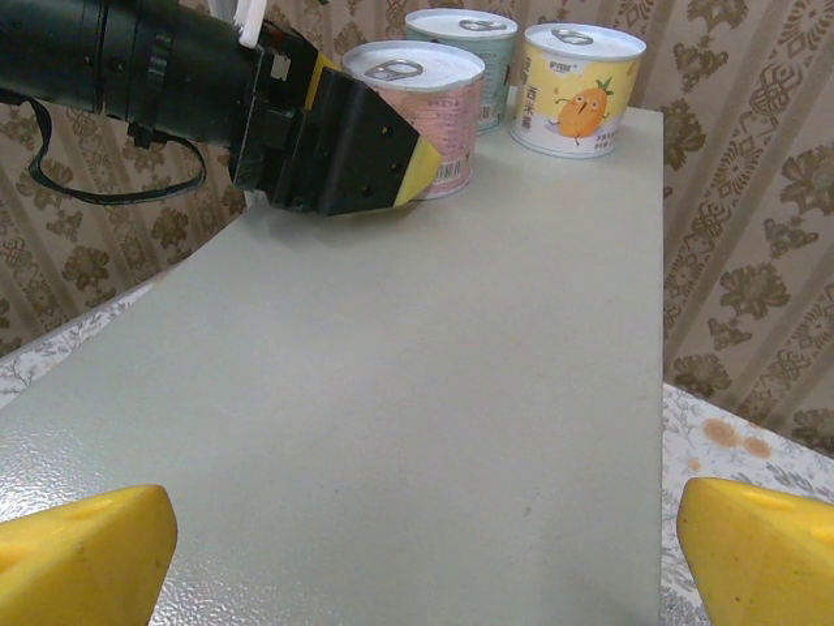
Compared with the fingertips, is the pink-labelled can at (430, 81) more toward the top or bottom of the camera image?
Top.
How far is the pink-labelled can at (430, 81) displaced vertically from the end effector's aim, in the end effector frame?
Up: 0.069 m.
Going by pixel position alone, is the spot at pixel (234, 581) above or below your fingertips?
Below.
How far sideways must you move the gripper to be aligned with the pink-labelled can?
Right: 0.005 m.
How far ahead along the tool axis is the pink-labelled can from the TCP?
About 0.206 m.
